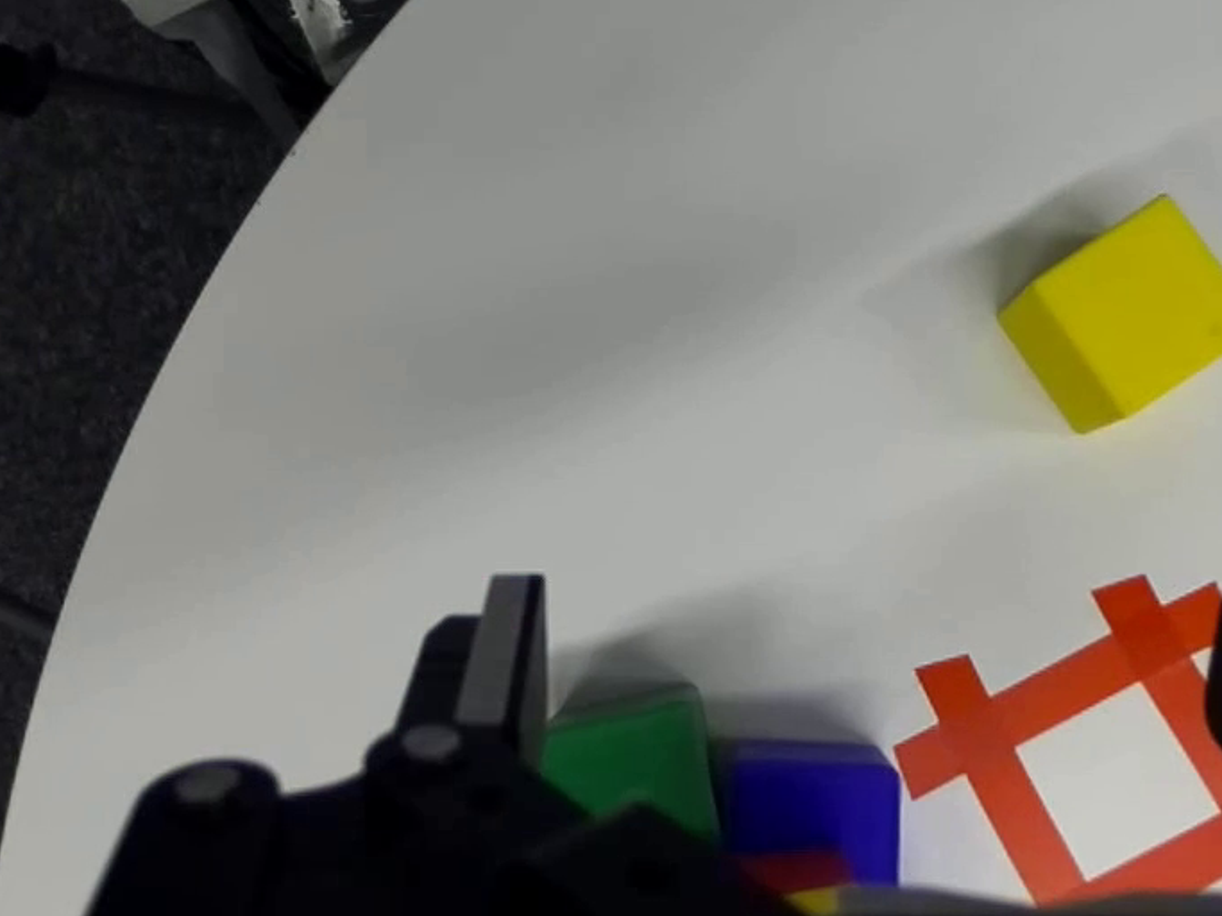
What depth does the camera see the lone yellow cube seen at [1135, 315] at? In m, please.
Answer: About 0.362 m from the camera.
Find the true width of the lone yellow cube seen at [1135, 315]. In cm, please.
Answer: It's about 6.5 cm across.
